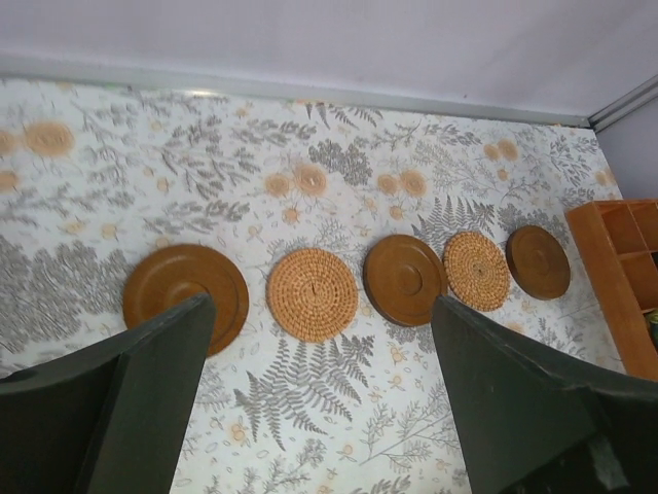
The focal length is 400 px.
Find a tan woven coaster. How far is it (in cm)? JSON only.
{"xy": [312, 285], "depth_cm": 41.7}
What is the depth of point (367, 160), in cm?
51.1
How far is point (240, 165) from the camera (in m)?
0.437
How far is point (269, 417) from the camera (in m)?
0.363
